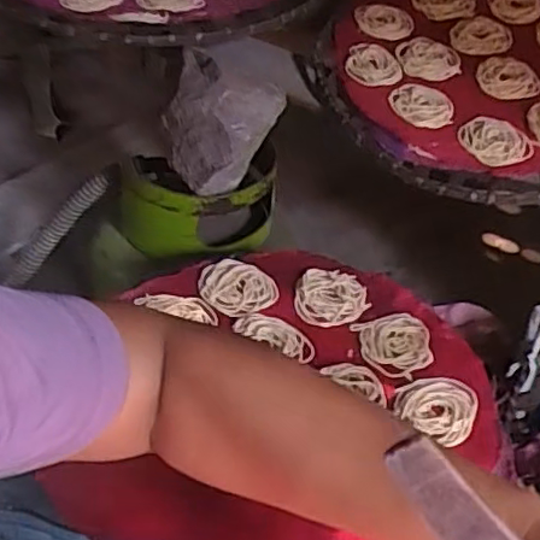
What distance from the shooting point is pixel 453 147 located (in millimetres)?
748

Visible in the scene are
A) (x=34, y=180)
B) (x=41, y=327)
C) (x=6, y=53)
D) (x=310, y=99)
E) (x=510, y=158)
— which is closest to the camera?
(x=41, y=327)

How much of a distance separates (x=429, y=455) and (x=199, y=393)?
0.155m

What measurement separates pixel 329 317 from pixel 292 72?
0.334 m

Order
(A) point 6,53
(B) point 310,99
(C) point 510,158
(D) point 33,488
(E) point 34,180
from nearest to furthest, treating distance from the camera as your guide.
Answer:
(D) point 33,488 < (C) point 510,158 < (B) point 310,99 < (E) point 34,180 < (A) point 6,53

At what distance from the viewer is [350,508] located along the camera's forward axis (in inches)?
13.26

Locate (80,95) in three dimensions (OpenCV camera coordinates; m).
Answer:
(-0.401, -0.369, 1.509)

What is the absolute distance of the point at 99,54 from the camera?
4.901 ft

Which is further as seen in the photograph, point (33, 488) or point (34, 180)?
point (34, 180)

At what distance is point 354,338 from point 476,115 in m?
0.309

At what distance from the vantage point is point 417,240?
1227mm

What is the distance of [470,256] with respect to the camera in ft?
3.983

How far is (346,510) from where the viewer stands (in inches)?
13.35

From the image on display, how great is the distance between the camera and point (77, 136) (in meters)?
1.305

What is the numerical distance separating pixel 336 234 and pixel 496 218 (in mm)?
274

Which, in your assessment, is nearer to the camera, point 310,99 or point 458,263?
point 310,99

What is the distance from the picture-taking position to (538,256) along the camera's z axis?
1.186 m

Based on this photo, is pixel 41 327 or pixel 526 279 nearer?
pixel 41 327

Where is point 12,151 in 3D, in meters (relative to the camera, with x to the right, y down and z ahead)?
(-0.454, -0.211, 1.270)

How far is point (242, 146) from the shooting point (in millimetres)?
699

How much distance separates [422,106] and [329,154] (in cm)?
41.7

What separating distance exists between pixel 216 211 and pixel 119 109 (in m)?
0.808

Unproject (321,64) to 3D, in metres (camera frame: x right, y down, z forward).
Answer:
(0.060, -0.242, 0.825)
